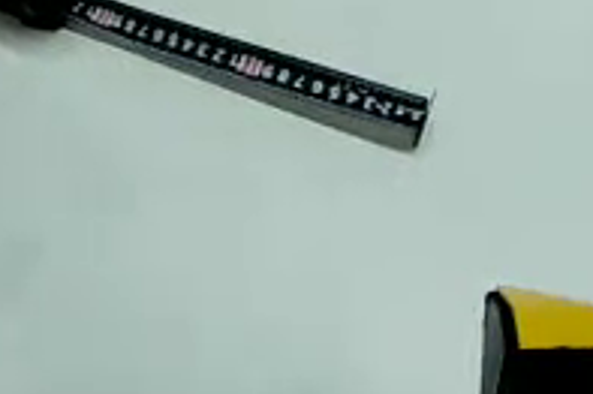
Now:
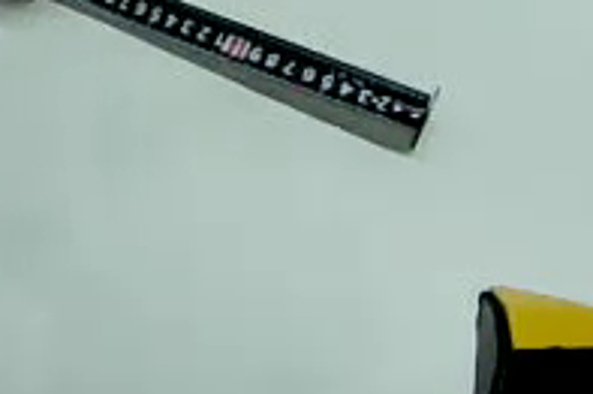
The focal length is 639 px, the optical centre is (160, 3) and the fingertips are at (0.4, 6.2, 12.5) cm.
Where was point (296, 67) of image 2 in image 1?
[305, 81]
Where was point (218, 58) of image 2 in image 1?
[233, 77]
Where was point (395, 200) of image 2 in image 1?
[398, 204]
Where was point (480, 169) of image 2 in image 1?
[475, 171]
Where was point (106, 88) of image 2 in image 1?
[125, 110]
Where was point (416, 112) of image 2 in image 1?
[416, 115]
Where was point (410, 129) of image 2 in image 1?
[411, 130]
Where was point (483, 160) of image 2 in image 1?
[477, 162]
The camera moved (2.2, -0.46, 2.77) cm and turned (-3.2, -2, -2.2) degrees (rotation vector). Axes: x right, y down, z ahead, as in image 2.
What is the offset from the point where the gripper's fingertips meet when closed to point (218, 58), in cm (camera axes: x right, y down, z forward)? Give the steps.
Same point in image 1: (233, 77)
Lens distortion: small
With the camera's turn undone = (233, 77) rotated by (3.2, 2, 2.2) degrees = (253, 44)
Disparity in x = 253 - 218 = 35 px
Pixels from centre = 253 - 160 = 93 px
Depth = (focal length * move right - pixels from centre * move ahead) / disparity = (639 * 2.2 - 93 * 2.77) / 35 = (1405.8 - 257.61) / 35 = 1148.19 / 35 = 32.8 cm
Right of the camera = (x - centre x) * depth / focal length = (218 - 160) * 32.8 / 639 = 3.0 cm
Down from the camera = (y - centre y) * depth / focal length = (58 - 3) * 32.8 / 639 = 2.8 cm
From the fingertips = (right, down, depth) - fingertips = (3.0, 2.8, 32.8) - (0.4, 6.2, 12.5) = (2.6, -3.4, 20.3) cm
If I closed now, would that point be between the fingertips? no
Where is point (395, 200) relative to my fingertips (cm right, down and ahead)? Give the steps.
Same point in image 1: (398, 204)
Lens distortion: too large to triangulate
Depth ~ 26.5 cm
Right of the camera ~ 10.6 cm
Down from the camera ~ 8.9 cm
From the fingertips = (right, down, depth) - fingertips = (10.6, 8.9, 26.5) - (0.4, 6.2, 12.5) = (10.2, 2.7, 14.0) cm
If I closed now, would that point be between the fingertips? no
